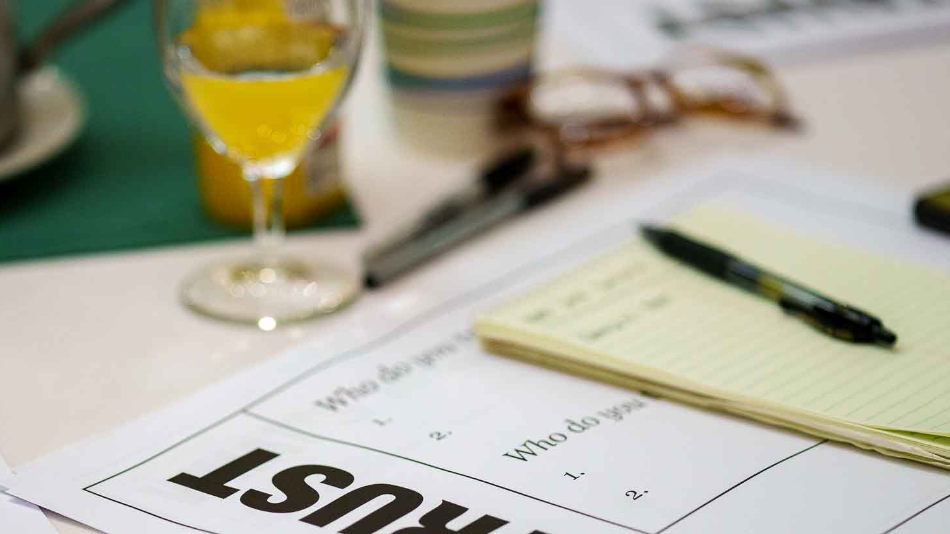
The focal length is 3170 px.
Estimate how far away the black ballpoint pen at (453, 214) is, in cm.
136.0
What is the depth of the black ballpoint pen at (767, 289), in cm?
125.5
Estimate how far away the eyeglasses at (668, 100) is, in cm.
145.6
